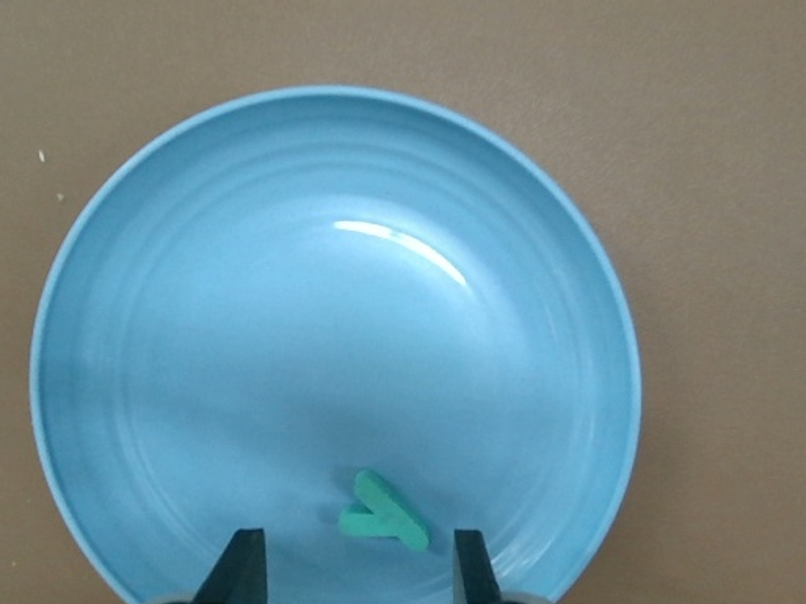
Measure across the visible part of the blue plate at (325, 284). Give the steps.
Physical span ≈ 19.6 cm
Edges: (73, 230), (603, 537)
Span in pixels = √((603 − 73)² + (537 − 230)²) = 612 px
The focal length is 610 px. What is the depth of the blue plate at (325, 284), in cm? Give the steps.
Distance = focal length × physical span ÷ span in pixels = 610 × 19.6 ÷ 612 = 19.5 cm
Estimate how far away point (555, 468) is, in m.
0.205
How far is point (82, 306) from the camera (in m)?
0.202
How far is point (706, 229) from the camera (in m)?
0.207
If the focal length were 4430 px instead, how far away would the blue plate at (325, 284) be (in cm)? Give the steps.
Distance = focal length × physical span ÷ span in pixels = 4430 × 19.6 ÷ 612 = 141.9 cm
